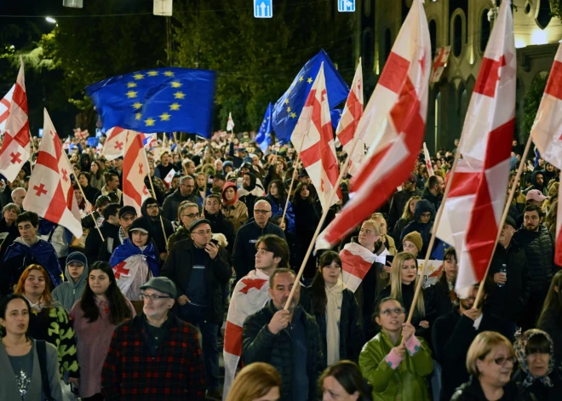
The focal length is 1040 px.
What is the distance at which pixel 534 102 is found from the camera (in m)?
33.9

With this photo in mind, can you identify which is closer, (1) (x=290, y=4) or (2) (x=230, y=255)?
(2) (x=230, y=255)

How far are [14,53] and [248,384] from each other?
69882mm

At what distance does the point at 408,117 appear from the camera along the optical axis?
258 inches

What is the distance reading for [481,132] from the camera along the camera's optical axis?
696 cm

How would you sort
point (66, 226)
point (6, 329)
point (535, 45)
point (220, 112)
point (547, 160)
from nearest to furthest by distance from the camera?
point (6, 329)
point (547, 160)
point (66, 226)
point (535, 45)
point (220, 112)

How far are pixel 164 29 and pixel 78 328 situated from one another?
5645cm

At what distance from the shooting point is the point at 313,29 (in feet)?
176

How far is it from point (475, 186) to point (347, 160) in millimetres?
862

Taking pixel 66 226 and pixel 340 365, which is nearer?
pixel 340 365

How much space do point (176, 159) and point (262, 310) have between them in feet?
70.1

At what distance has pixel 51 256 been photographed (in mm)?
10250

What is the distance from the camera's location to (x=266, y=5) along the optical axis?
106ft

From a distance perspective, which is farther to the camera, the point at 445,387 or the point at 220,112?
the point at 220,112

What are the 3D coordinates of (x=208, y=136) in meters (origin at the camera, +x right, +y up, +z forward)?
(-0.84, 0.74, 12.03)

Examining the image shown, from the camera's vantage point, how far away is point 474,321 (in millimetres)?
7133

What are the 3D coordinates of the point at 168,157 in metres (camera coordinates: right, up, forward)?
(-2.53, 0.95, 23.38)

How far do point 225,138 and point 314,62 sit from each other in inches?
1149

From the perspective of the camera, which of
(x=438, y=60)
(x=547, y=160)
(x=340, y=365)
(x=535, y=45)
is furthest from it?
(x=438, y=60)

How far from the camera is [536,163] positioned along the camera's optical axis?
2375cm

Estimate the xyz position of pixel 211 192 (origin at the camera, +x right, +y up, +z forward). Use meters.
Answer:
(-1.13, 0.13, 17.03)

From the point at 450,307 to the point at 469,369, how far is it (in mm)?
2381

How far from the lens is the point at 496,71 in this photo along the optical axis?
7082 mm
